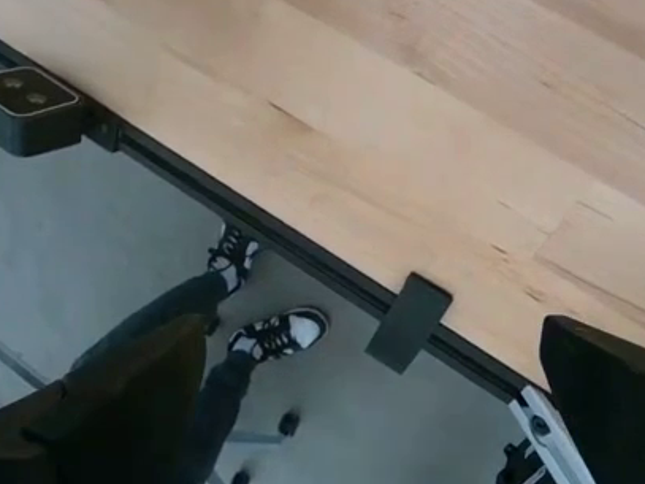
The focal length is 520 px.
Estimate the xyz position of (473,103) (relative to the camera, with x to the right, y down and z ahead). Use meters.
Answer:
(0.066, -0.060, 0.225)

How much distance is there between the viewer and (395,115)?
0.241m

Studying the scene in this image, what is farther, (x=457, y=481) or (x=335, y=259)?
(x=457, y=481)

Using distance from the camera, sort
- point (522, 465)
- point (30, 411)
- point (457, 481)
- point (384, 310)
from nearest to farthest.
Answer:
point (30, 411) < point (384, 310) < point (522, 465) < point (457, 481)

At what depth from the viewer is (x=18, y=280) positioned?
1.427m

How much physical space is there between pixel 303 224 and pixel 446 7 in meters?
0.130

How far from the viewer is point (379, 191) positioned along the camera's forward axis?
0.851 feet

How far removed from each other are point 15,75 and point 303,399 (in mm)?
1033

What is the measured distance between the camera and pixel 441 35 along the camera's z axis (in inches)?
8.63

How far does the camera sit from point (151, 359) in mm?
83

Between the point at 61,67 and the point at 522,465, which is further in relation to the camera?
the point at 522,465

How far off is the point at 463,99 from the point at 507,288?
9.4 centimetres

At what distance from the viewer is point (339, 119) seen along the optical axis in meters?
0.253

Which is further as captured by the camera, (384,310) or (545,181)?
(384,310)

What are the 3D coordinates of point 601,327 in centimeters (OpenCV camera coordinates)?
(13.2, 4.1, 24.0)

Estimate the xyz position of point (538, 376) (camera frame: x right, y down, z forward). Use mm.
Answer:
(112, 70, 264)

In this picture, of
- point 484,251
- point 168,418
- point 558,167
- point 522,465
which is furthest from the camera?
point 522,465

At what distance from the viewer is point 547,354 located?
0.104 meters

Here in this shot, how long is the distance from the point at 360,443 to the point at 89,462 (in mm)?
1214

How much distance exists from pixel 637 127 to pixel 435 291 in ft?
0.377

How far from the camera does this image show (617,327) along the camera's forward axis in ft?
0.776

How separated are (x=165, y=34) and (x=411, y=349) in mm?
214

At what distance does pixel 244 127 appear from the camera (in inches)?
10.91
